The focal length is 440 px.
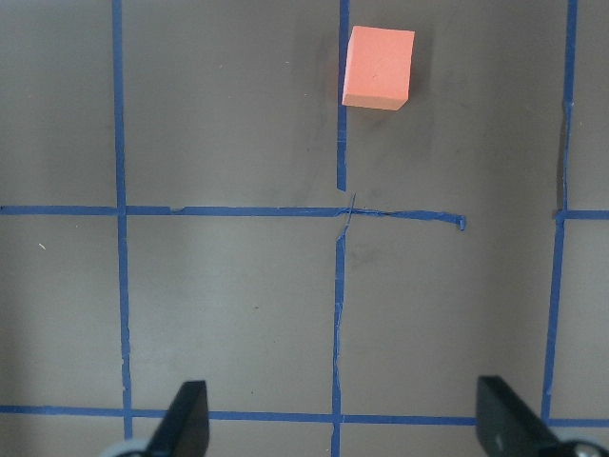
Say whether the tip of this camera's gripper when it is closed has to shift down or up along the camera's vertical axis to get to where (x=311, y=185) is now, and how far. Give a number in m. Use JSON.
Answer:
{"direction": "up", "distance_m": 0.108}

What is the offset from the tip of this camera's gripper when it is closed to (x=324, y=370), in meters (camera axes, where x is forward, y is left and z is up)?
(0.346, -0.010, -0.103)

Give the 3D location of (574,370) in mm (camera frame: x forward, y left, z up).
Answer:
(497, -304, -159)

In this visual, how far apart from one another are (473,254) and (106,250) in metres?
0.411

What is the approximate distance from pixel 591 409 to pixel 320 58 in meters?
0.498

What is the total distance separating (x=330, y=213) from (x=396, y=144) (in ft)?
0.338

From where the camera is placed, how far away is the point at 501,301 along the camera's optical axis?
491 mm

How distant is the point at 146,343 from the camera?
51.0cm

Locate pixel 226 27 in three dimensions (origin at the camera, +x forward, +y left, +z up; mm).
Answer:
(470, 84, 217)

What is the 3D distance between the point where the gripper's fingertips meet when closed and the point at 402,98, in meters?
0.323

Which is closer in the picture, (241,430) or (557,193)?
(557,193)

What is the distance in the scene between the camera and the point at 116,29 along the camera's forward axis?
0.474 meters

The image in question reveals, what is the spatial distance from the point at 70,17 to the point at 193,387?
0.486 m

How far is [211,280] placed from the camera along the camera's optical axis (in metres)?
0.500

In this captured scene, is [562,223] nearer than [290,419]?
Yes

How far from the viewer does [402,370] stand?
504 mm

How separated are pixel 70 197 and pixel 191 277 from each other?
16.2 centimetres

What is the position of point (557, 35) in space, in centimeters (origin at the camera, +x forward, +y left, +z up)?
(45.9, -26.3, 20.4)

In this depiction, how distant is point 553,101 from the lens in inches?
18.36

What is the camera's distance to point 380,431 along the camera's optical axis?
512 millimetres

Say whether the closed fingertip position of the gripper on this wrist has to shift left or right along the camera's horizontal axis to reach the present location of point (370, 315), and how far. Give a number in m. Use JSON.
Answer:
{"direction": "right", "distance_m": 0.061}

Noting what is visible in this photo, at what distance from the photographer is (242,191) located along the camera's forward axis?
0.488 meters

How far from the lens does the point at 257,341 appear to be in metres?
0.506

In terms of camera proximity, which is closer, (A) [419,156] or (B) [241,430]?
(A) [419,156]

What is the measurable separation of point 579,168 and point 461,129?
0.134 meters
